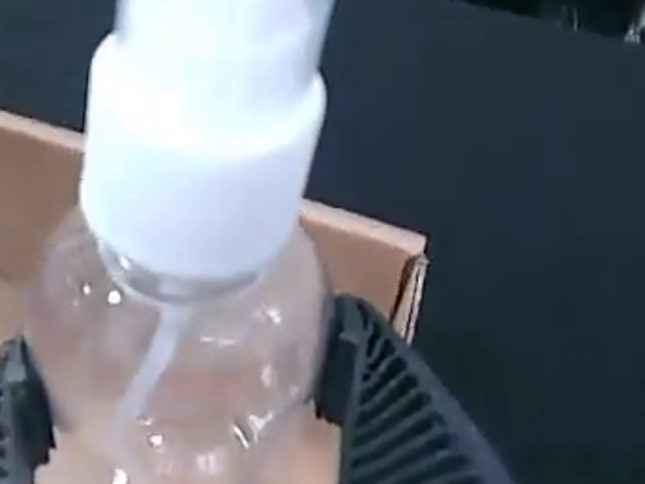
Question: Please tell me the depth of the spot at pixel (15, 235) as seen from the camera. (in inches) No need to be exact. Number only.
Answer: 8

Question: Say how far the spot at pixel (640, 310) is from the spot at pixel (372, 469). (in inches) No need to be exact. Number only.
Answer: 7

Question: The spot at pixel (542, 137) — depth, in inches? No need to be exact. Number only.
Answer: 12

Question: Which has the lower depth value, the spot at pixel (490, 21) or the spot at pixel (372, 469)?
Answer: spot at pixel (372, 469)

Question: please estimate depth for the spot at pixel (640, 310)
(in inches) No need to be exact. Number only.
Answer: 10

